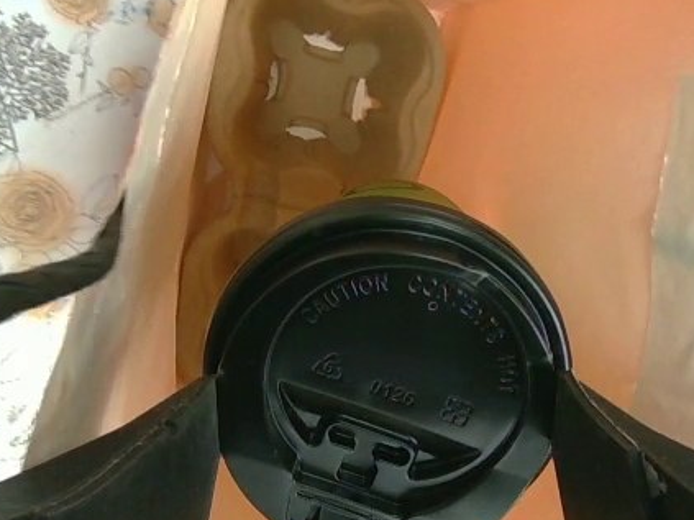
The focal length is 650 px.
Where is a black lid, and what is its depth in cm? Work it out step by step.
Location: (386, 343)
Edge pixels: (207, 340), (551, 415)
Span in pixels = sqrt((551 - 207)**2 + (415 - 340)**2) = 352 px
Actual span ~ 7.8 cm
Distance from the camera = focal length * actual span / span in pixels = 650 * 7.8 / 352 = 14.4 cm
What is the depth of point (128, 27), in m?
0.311
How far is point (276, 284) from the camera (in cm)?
13.5
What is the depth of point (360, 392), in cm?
14.3
